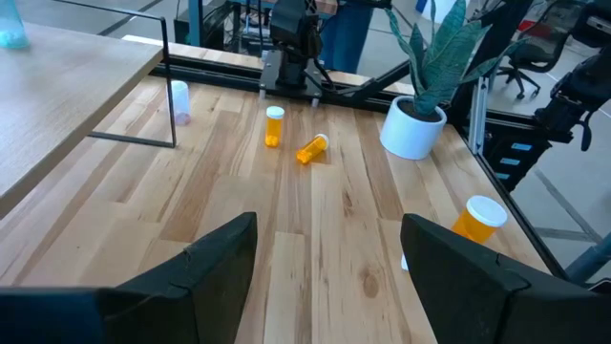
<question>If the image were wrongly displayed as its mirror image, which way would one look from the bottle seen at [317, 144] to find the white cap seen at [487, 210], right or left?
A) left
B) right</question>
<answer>A</answer>
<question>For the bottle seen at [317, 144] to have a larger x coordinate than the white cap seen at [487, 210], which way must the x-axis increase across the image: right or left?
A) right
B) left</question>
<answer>B</answer>
